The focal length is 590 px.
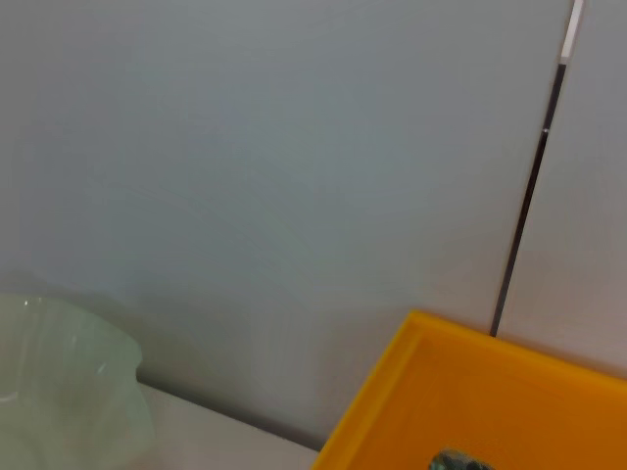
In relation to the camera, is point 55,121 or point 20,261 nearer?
point 55,121

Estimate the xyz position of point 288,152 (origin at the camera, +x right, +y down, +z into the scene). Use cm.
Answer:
(-1.5, -4.1, 29.0)

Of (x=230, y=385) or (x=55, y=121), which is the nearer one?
(x=55, y=121)

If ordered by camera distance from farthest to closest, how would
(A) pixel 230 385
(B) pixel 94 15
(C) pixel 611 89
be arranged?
(A) pixel 230 385 → (B) pixel 94 15 → (C) pixel 611 89

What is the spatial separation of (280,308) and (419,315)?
0.273 feet

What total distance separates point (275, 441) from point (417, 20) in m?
0.26

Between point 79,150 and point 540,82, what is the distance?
0.25 meters

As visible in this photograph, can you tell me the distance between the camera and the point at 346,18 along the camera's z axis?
0.25 meters

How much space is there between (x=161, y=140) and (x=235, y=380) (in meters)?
0.16

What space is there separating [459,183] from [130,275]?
0.717 feet

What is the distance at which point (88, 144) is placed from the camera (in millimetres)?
340

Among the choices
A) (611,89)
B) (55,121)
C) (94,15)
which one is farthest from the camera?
(55,121)

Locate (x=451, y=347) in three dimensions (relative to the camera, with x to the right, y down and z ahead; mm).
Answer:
(65, 55, 294)

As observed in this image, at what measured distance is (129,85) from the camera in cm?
31.0

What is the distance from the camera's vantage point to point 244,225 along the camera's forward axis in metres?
0.32

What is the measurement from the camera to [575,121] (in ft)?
0.77

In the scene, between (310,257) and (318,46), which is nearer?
(318,46)

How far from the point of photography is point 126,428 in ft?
1.11

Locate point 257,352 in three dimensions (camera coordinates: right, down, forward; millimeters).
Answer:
(-38, 71, 362)

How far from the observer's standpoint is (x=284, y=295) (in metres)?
0.33

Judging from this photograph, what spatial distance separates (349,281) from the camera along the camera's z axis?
1.018 ft

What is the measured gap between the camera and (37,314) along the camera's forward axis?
38.9 cm

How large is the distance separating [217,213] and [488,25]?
0.17m
